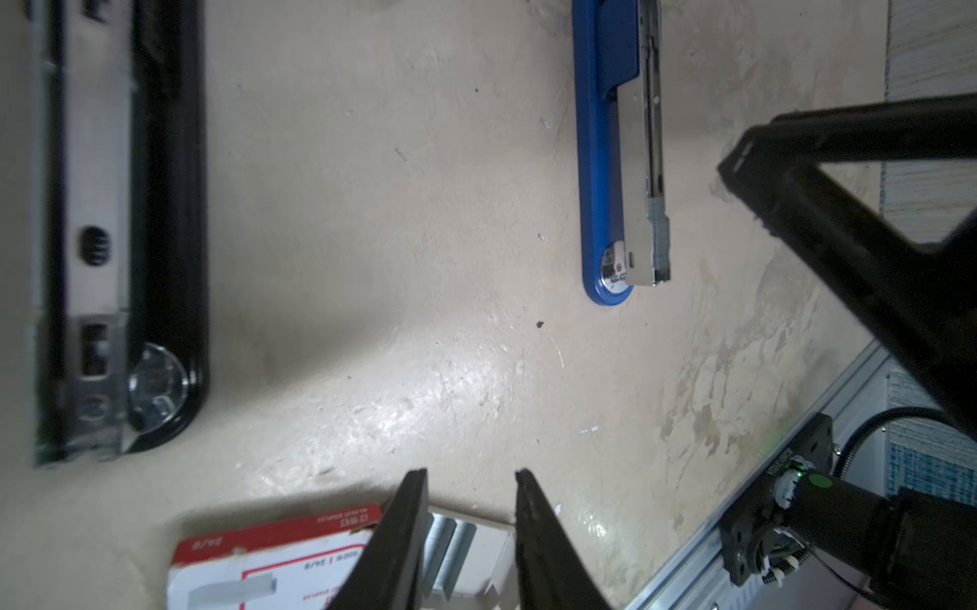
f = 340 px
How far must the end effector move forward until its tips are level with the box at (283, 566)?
0.4 inches
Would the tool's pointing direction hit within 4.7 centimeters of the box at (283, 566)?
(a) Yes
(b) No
b
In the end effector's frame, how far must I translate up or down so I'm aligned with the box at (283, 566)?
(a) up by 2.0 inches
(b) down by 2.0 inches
b
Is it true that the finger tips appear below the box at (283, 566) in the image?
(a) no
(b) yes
a
